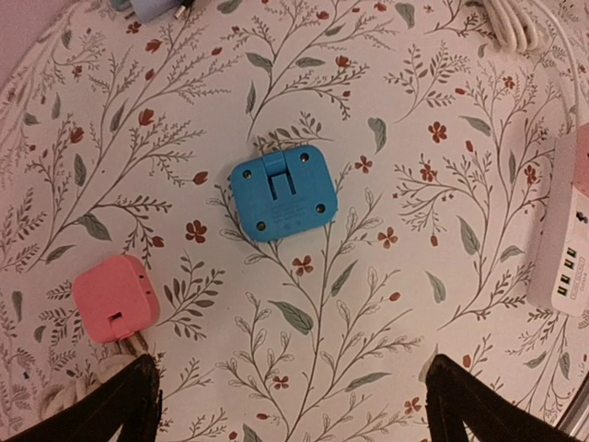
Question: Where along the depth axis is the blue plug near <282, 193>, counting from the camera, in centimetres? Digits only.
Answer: 20.3

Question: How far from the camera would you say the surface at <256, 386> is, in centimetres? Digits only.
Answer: 20.4

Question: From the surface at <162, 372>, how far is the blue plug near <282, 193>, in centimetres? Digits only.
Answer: 16.3

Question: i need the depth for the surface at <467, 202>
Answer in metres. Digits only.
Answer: 0.214

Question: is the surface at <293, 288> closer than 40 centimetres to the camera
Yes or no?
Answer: yes

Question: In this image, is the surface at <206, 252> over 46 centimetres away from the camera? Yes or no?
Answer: no

